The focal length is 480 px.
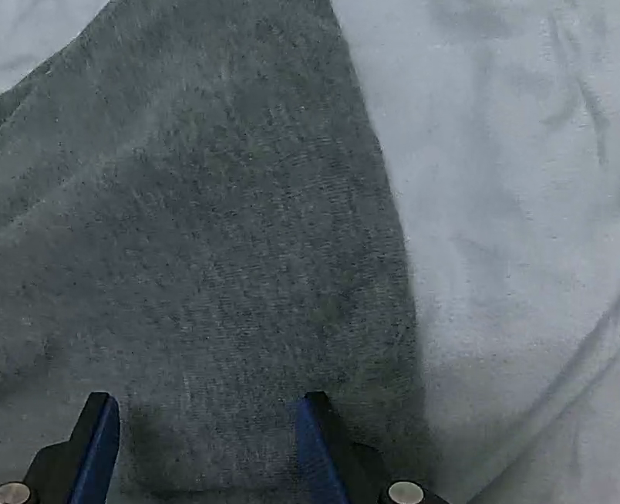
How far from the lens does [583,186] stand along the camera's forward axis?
0.115 m

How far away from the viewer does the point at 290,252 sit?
12.5cm

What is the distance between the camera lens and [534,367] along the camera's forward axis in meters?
0.112

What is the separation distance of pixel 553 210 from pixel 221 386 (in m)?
0.103

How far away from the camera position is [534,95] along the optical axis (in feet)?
0.401

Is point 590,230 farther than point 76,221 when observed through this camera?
No

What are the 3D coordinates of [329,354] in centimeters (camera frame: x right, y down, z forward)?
(0.6, 2.6, 12.2)

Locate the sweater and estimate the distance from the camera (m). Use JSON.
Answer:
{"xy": [174, 184], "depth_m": 0.129}

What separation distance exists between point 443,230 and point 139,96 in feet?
0.337

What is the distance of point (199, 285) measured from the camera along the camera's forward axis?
129mm

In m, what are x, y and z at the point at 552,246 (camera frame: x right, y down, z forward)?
(0.066, -0.002, 0.116)

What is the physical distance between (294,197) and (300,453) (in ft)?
0.215

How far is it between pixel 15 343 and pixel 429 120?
0.154m

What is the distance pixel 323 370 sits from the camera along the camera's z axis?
0.399 ft

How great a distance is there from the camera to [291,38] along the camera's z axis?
131 millimetres

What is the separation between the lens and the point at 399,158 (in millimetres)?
135

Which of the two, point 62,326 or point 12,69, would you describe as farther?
point 12,69

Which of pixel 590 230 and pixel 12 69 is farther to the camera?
pixel 12 69
